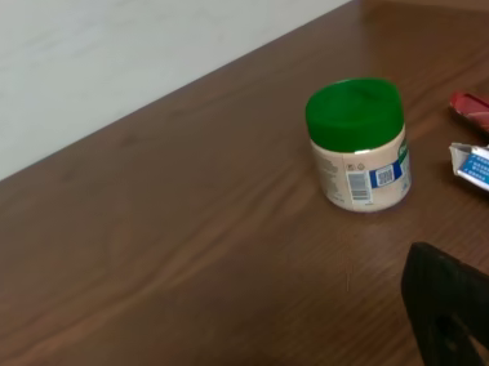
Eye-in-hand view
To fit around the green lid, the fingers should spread 6 cm.
